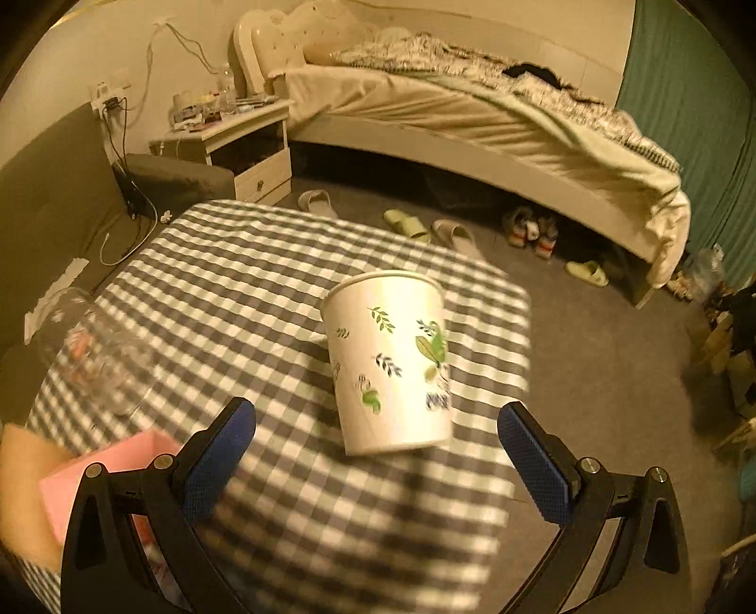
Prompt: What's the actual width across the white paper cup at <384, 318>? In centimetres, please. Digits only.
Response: 5.7

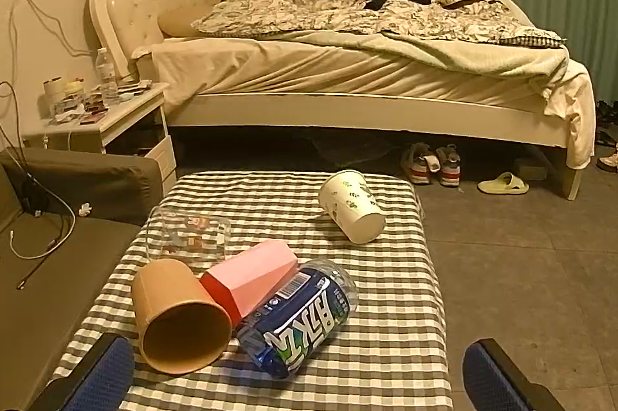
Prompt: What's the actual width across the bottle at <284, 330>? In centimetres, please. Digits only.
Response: 6.3

